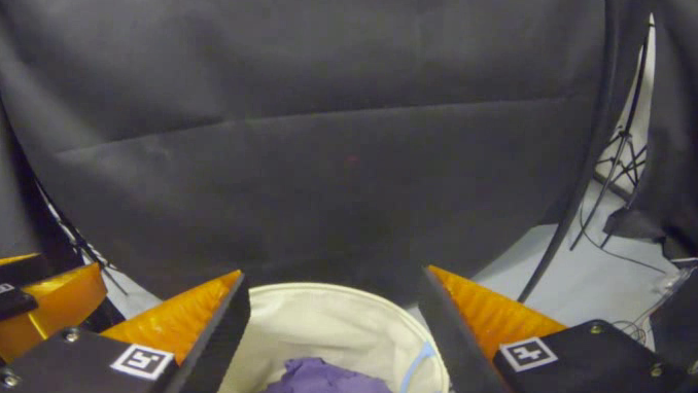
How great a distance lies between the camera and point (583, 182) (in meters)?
0.34

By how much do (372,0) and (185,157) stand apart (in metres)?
0.42

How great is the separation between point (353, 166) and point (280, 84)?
7.82 inches

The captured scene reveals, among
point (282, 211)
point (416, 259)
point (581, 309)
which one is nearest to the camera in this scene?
point (282, 211)

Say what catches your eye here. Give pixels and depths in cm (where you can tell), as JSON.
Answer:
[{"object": "pale floor", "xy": [585, 270], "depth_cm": 103.7}, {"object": "round cream laundry hamper", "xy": [327, 311]}]

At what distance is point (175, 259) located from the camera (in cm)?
62.0

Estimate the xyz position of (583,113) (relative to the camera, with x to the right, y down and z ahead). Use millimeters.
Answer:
(536, -182, 587)

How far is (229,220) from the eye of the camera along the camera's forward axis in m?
0.58

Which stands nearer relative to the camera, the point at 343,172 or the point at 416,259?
the point at 343,172

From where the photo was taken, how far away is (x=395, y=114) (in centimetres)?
52.3

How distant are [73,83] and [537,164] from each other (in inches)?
37.76

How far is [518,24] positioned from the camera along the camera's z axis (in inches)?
17.97

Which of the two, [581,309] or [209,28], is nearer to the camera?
[209,28]

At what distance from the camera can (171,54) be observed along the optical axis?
1.355ft

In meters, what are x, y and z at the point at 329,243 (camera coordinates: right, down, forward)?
(-0.037, 0.107, 0.652)

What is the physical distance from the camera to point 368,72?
480mm

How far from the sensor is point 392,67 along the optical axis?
0.48 meters

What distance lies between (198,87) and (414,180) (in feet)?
1.38
